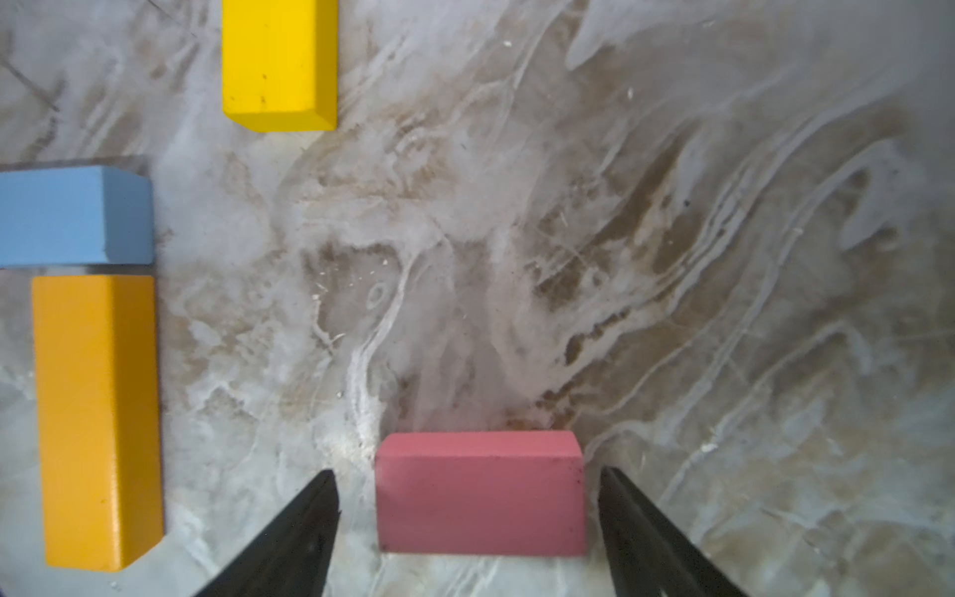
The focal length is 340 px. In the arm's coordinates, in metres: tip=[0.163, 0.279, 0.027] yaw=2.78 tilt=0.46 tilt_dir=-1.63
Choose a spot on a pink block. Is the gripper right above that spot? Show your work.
Pink block: pixel (480, 496)
Going straight down, the gripper lands at: (472, 487)
Error right in the picture ≈ 0.002 m
Error up in the picture ≈ -0.002 m
Picture right, in the arm's axes = (cos(yaw), sin(yaw)) = (cos(2.78), sin(2.78)) = (-0.935, 0.354)
Picture up, in the arm's axes = (-sin(yaw), cos(yaw)) = (-0.354, -0.935)
Move = error right * picture right + error up * picture up = 0.002 * (-0.935, 0.354) + (-0.002) * (-0.354, -0.935) = (-0.001, 0.003) m
Target = tip + move = (0.163, 0.279) + (-0.001, 0.003) = (0.162, 0.282) m
Distance to move = sqrt((-0.001)^2 + 0.003^2) = 0.003 m
Lined up (within 0.02 m)? 0.003 < 0.02, so yes
